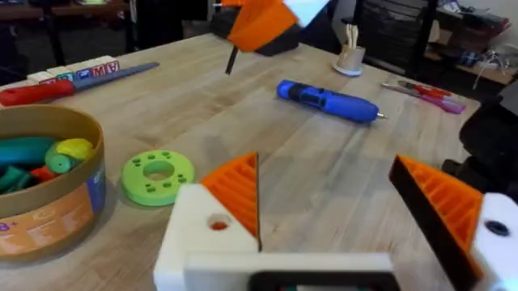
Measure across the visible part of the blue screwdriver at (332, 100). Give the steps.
Real size ≈ 4.3 cm
Endpoints: (328, 113), (335, 92)
Size in the image = √((335 − 328)² + (113 − 92)²) = 22 px
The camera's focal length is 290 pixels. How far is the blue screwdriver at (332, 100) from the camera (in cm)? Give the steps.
Depth = focal length × real size / size in the image = 290 × 4.3 / 22 = 56.7 cm
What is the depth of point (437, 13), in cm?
169.6
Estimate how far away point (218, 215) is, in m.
0.11
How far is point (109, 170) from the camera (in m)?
0.39
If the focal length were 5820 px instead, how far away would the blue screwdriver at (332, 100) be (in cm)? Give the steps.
Depth = focal length × real size / size in the image = 5820 × 4.3 / 22 = 1137.5 cm
